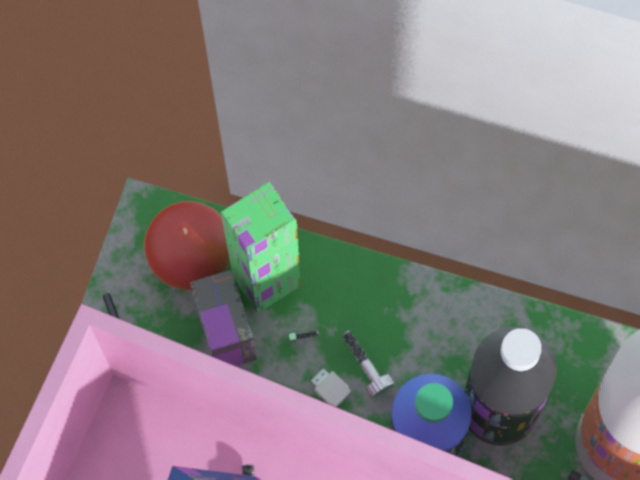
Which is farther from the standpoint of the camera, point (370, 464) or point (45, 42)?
point (45, 42)

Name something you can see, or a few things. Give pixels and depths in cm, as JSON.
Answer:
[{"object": "box", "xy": [224, 319], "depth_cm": 161.5}, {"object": "plug", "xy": [330, 388], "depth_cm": 166.6}]

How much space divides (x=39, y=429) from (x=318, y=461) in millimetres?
274

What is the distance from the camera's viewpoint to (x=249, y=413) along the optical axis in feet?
5.220

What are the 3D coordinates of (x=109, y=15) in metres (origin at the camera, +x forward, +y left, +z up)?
(2.501, 0.277, 0.295)

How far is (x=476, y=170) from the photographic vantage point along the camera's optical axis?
207.3 centimetres

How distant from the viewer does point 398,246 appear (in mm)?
2400

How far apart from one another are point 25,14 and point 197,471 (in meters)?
1.123

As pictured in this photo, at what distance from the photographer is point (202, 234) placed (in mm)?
1647

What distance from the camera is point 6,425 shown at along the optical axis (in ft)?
7.661

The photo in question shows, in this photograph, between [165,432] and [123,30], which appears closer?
[165,432]

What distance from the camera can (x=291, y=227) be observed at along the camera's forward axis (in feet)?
5.038

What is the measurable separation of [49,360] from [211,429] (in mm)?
737

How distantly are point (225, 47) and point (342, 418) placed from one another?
1.936ft

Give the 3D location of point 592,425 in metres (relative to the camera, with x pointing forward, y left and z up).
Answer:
(1.555, -0.223, -0.152)

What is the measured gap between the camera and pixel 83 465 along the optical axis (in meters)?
1.655

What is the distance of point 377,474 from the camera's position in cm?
161.1
